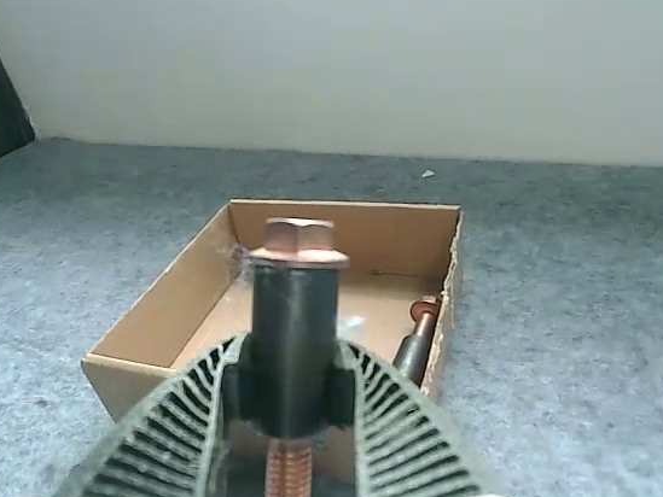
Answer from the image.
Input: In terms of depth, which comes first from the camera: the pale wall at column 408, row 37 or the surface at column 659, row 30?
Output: the surface at column 659, row 30
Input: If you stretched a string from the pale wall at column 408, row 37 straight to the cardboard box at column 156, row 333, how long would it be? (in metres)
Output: approximately 0.298 meters
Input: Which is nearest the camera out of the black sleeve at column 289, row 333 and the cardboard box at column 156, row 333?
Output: the black sleeve
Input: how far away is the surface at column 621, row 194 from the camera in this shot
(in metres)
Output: approximately 0.385 meters
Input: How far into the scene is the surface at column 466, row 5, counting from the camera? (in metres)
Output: approximately 0.402 meters
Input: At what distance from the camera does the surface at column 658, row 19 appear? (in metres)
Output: approximately 0.358 meters
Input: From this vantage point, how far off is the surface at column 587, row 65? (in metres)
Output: approximately 0.391 meters
